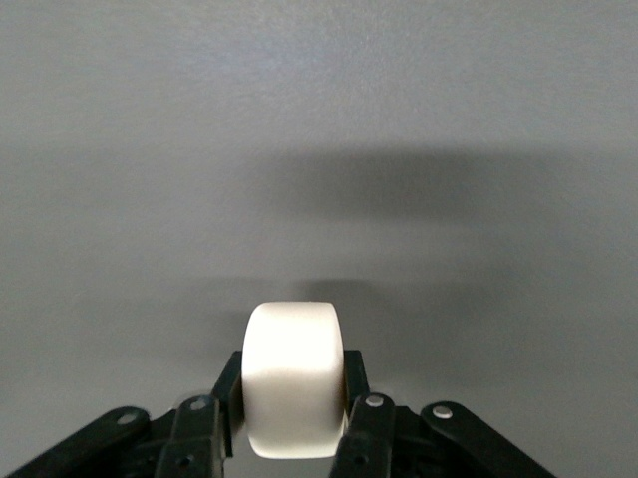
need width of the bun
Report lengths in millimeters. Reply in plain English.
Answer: roughly 36 mm
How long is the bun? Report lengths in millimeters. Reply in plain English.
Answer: Looks like 57 mm.
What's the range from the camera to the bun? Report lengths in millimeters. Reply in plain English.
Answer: Looks like 132 mm.
